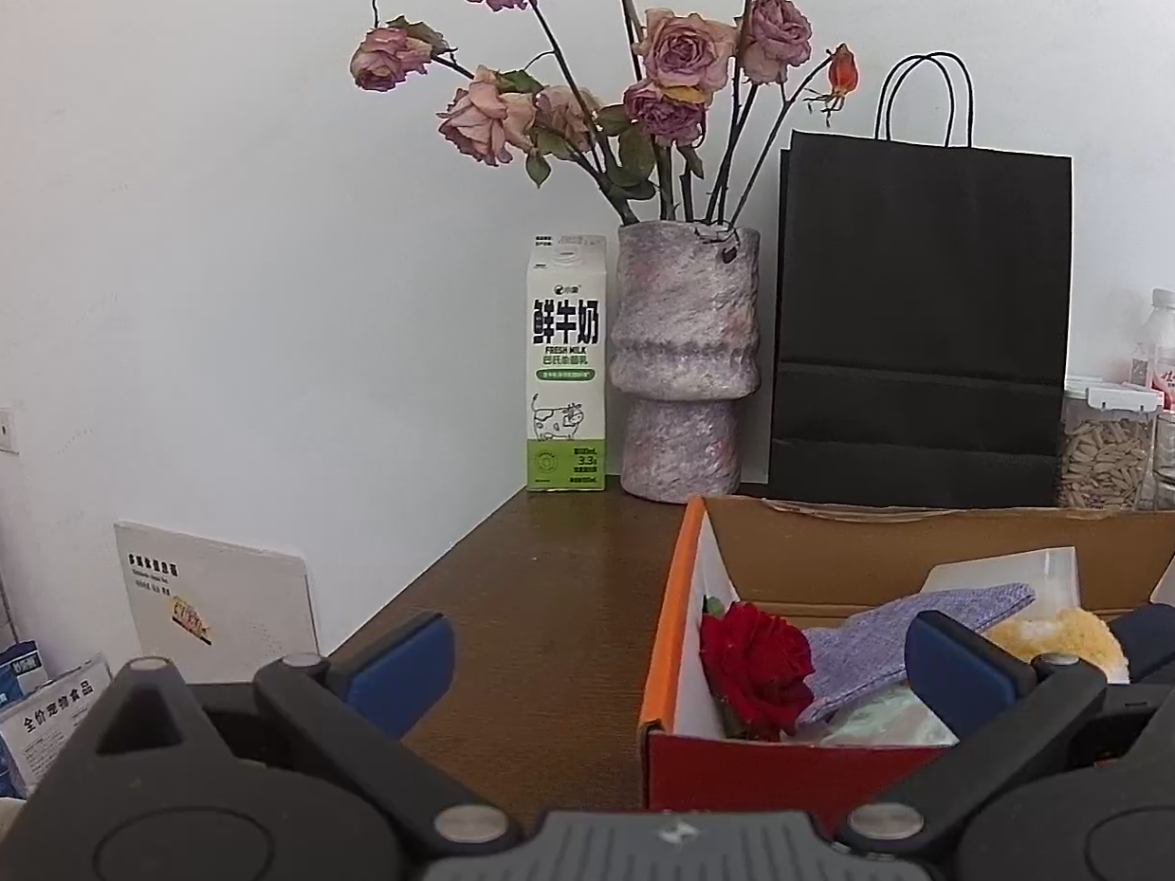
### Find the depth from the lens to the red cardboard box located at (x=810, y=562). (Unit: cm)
39.8 cm

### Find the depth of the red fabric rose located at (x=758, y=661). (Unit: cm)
26.2 cm

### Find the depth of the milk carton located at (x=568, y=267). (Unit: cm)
61.3 cm

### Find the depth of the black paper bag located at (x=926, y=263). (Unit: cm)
56.1 cm

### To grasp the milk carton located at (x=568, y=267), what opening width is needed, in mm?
69 mm

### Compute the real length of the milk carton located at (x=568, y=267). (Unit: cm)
23.4 cm

